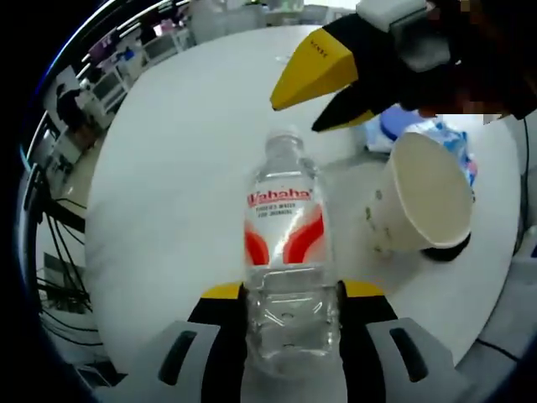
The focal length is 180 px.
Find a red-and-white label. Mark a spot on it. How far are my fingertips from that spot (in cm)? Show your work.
Where the fingertips would meet: pixel (282, 275), depth ≈ 12.4 cm
Red-and-white label: pixel (284, 224), depth ≈ 9.1 cm
Ahead = object depth - fingertip depth = 9.1 - 12.4 = -3.3 cm
Right of the fingertips ≈ 0.1 cm
Down from the fingertips ≈ -4.1 cm
Straight-line distance = √(ahead² + right² + down²) = √((-3.3)² + 0.1² + (-4.1)²) = 5.3 cm
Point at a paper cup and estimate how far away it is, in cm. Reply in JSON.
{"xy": [404, 207], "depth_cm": 7.1}
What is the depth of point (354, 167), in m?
0.17
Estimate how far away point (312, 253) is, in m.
0.09
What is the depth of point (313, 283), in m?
0.09
